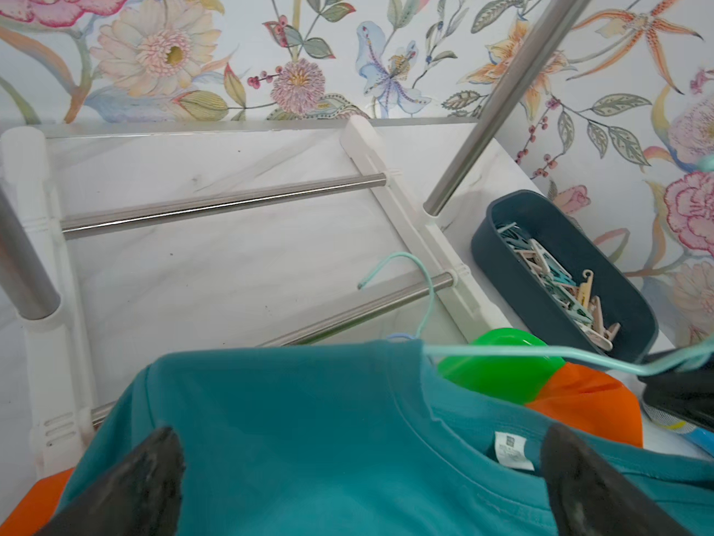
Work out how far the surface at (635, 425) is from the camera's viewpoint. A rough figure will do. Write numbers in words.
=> thirty centimetres
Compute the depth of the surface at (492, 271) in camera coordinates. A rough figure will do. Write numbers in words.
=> forty-nine centimetres
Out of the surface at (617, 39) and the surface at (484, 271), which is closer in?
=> the surface at (484, 271)
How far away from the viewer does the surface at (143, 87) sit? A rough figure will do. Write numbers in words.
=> forty-four centimetres
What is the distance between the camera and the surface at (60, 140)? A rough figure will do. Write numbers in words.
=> thirty-nine centimetres
